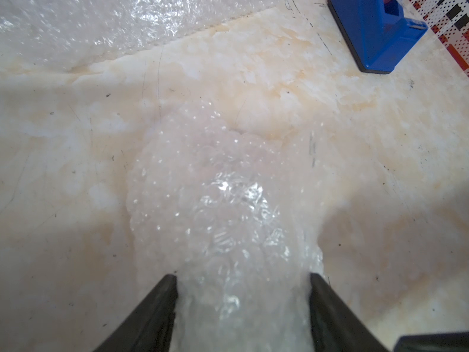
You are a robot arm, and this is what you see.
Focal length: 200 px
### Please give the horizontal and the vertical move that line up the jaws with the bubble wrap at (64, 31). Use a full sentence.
To aim the arm at the bubble wrap at (64, 31), jog it 115 millimetres left and 106 millimetres up.

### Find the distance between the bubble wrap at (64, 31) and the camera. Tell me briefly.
The depth of the bubble wrap at (64, 31) is 131 millimetres.

